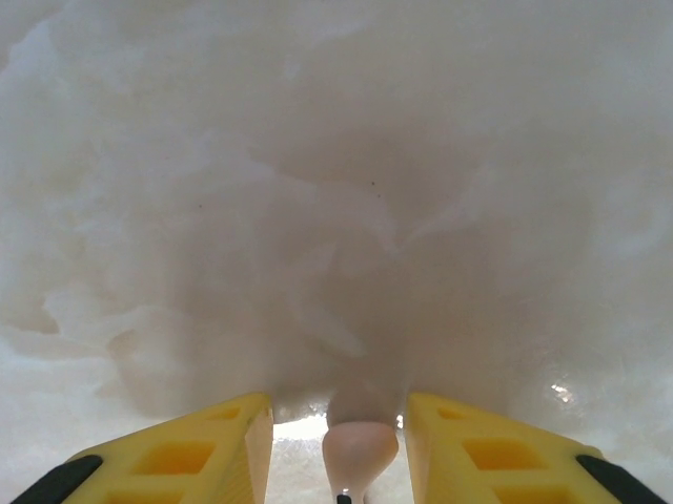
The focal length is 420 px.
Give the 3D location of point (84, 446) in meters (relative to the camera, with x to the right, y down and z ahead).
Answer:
(-0.063, 0.048, 0.102)

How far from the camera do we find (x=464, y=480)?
5.7 centimetres

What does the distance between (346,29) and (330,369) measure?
0.069m

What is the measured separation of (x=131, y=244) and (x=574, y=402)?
0.103m

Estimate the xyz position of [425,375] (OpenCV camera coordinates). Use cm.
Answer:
(2.0, 2.6, 9.1)

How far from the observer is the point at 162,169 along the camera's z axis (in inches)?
3.31

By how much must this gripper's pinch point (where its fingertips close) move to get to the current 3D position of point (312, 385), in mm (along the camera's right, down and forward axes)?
(-6, -6, 0)

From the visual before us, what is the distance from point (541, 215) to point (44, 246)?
10.5 cm

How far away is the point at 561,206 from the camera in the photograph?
8.1cm

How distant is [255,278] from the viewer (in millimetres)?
89

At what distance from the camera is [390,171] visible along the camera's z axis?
0.081 m

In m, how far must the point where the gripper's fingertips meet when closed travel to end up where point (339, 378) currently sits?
0.008

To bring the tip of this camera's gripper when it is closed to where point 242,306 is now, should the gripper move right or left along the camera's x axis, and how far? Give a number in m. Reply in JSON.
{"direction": "left", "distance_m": 0.021}

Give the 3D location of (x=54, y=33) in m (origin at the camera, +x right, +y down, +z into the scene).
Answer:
(-0.055, -0.043, 0.079)

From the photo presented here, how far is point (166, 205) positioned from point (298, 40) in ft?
0.138

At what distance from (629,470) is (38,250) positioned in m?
0.142

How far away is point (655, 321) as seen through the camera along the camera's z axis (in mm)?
85

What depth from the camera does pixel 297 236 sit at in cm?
8.6

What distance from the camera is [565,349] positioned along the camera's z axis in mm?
88

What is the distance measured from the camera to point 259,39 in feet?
0.253

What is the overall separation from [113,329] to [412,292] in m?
0.068
